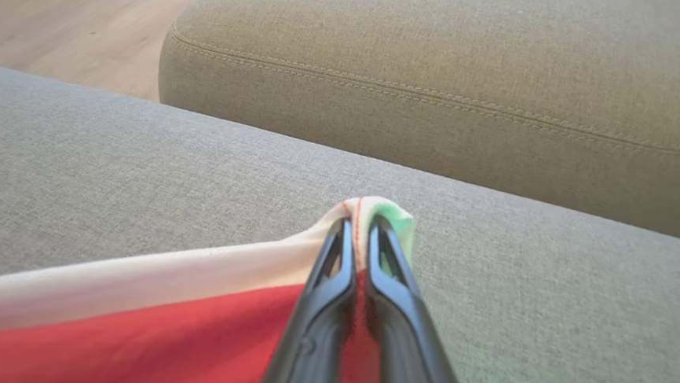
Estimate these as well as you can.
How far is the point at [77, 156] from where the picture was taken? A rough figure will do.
217 mm.
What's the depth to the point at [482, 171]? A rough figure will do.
317 mm.
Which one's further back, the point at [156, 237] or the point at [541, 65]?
The point at [541, 65].
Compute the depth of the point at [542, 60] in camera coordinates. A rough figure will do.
302 mm.
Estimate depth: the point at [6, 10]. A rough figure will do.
1183 mm.
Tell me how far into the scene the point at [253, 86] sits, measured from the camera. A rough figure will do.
369 mm.
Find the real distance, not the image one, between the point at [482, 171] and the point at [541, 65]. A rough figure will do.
96 mm.
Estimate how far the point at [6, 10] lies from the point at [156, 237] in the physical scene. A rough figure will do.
1514 mm.
